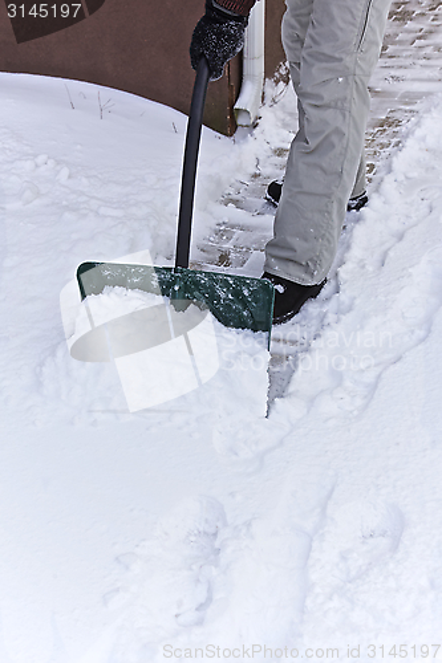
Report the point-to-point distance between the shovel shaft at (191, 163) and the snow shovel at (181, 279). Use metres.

Best guess: 0.3 m.

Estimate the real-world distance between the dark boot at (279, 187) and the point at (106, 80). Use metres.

That's roughly 0.8 m.

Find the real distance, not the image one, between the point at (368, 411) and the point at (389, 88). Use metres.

roughly 1.9 m

